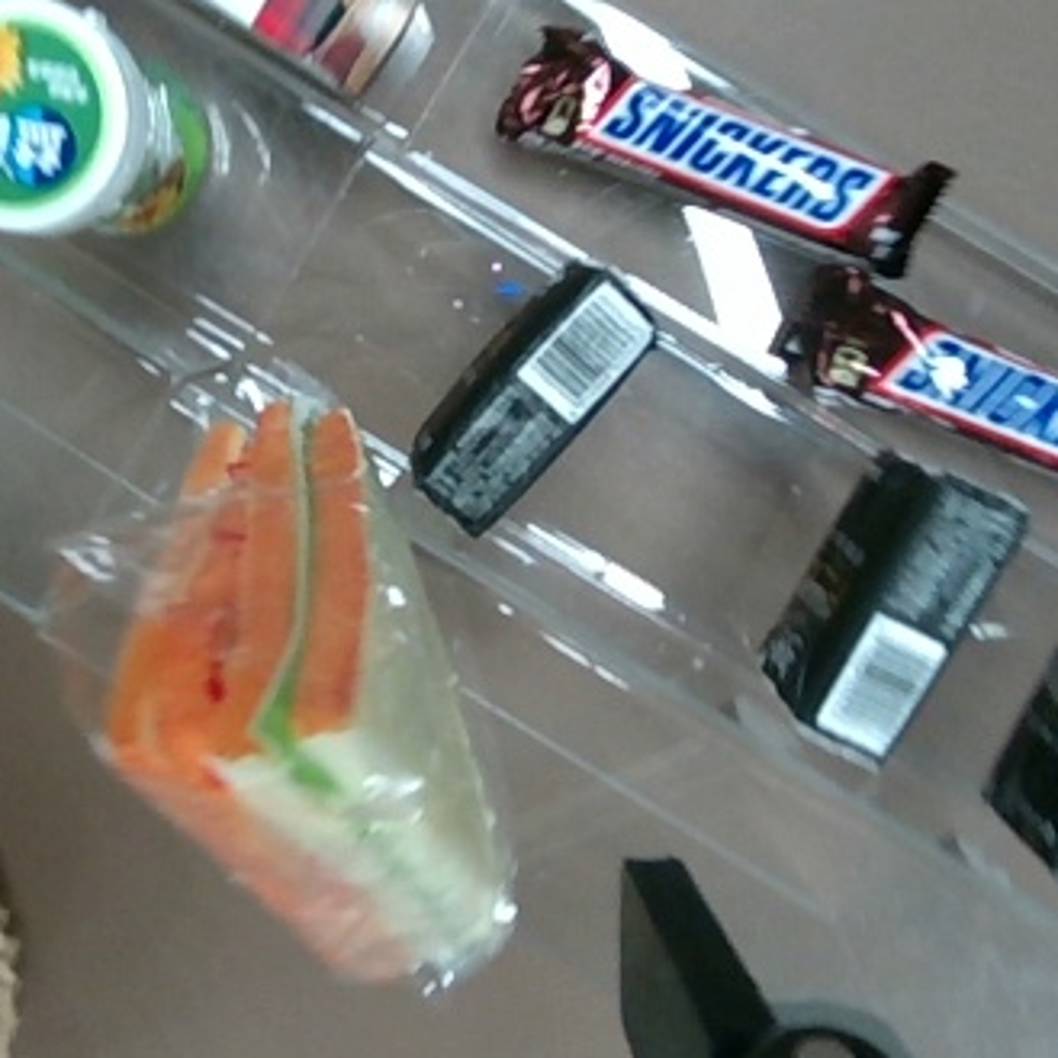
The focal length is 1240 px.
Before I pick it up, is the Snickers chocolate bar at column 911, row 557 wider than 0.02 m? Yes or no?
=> Yes
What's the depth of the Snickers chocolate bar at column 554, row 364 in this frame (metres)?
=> 0.311 m
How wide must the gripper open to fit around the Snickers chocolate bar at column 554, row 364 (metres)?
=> 0.034 m
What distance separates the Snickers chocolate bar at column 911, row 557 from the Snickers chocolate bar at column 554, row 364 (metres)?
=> 0.101 m
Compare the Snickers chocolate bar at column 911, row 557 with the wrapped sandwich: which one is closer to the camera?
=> The wrapped sandwich
